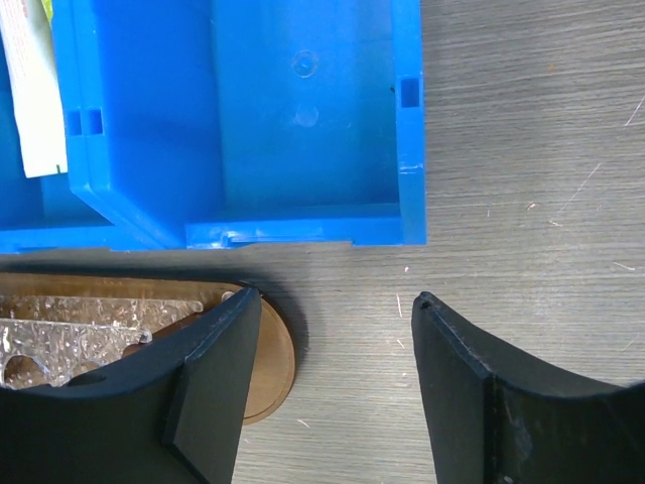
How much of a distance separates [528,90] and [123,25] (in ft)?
0.734

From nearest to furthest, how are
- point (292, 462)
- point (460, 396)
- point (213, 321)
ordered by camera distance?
point (460, 396) < point (213, 321) < point (292, 462)

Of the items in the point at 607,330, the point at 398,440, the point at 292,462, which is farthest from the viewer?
the point at 292,462

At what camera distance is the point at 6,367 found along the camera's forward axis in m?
0.255

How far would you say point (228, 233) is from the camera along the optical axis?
0.830ft

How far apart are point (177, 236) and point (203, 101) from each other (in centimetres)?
9.2

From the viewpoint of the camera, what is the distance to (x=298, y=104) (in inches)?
11.42

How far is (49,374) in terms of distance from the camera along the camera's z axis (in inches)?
9.76

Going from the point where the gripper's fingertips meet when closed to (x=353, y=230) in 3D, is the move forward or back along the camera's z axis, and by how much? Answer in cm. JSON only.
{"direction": "forward", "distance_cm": 8.5}

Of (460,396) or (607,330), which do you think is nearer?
(460,396)

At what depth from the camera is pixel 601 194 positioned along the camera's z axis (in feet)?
0.831

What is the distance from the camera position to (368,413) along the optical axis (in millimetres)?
304

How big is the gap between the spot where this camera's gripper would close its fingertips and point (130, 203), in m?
0.125

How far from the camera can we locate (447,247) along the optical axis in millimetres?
278

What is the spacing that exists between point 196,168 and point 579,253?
9.54 inches

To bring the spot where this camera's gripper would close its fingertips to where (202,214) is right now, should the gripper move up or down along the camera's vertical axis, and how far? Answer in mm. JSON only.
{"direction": "up", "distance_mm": 37}

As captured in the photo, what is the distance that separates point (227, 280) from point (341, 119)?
13.1cm

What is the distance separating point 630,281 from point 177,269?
0.302 metres

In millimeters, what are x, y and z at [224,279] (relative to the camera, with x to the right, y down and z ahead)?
(-71, 27, 319)

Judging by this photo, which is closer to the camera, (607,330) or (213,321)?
(213,321)

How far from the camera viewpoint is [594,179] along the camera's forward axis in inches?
9.97

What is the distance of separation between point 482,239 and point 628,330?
104 mm

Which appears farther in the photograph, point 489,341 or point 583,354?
point 583,354

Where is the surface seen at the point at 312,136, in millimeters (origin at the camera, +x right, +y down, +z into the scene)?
(-6, -70, 290)

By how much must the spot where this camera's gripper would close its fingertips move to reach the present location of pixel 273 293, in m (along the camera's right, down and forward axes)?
(-0.038, 0.017, 0.162)

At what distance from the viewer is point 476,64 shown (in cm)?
26.2

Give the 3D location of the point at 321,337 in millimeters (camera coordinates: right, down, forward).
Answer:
(0, 67, 306)
